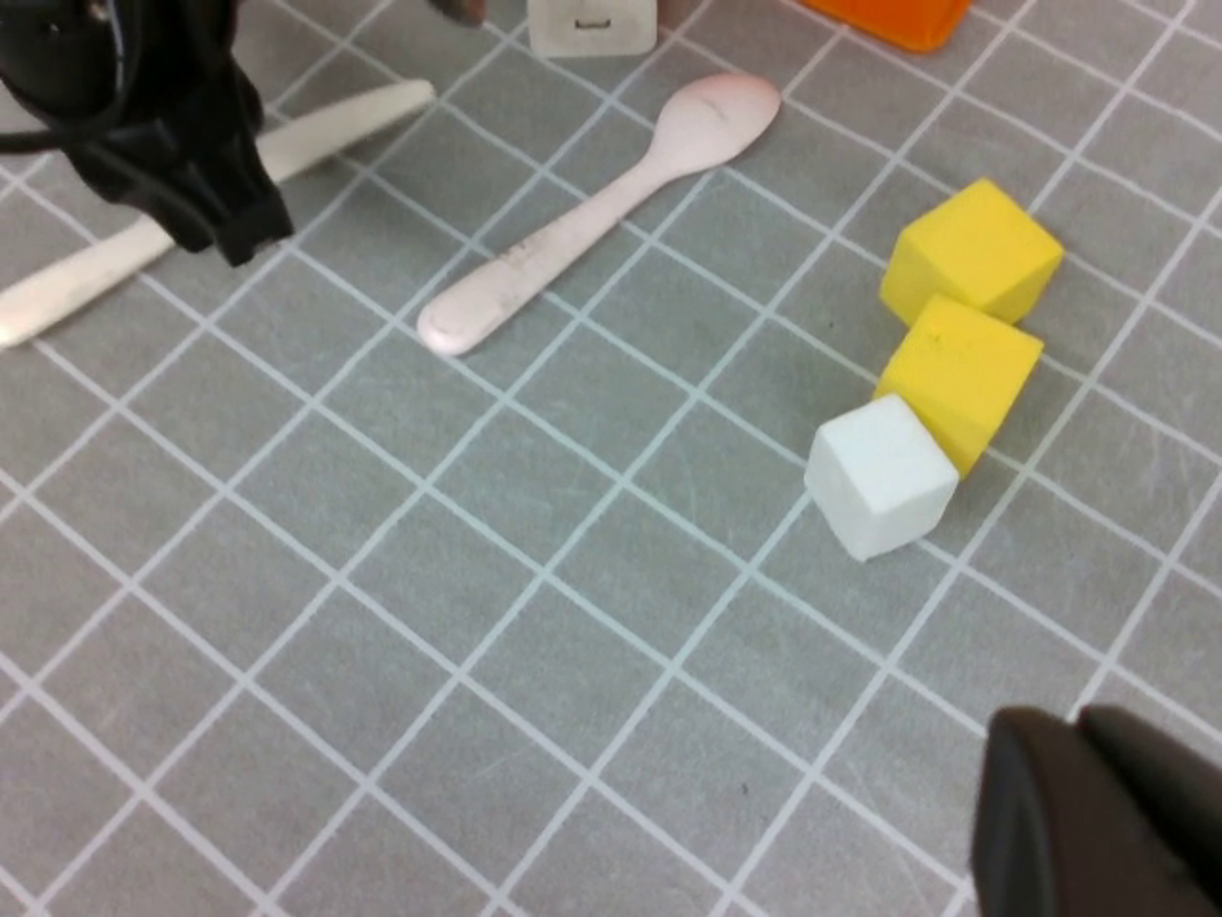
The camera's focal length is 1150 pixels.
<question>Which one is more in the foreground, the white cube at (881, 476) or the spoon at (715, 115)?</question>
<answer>the white cube</answer>
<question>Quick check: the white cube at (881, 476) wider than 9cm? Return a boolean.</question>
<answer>false</answer>
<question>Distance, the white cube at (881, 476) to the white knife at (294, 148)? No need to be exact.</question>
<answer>~24cm</answer>
